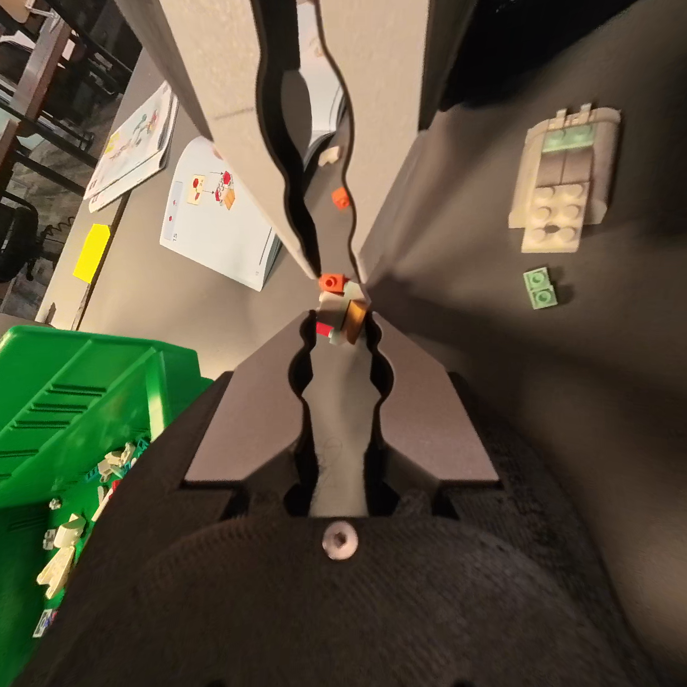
Please tell me the depth of the cream build at pixel (557, 178) as seen from the camera.
~10.6 cm
Tell me the distance between the camera and the open instruction booklet at pixel (208, 223).
~24.7 cm
Give the depth of the light green plate at pixel (539, 283) relative to the camera.
~11.8 cm
What is the distance between the camera and the small orange brick at pixel (332, 281)?
~13.7 cm
How far is the small orange brick at pixel (332, 281) to the light green plate at pixel (539, 283)?
~8.8 cm
Give the depth of the point at (43, 279) relative to the camera.
~289.1 cm
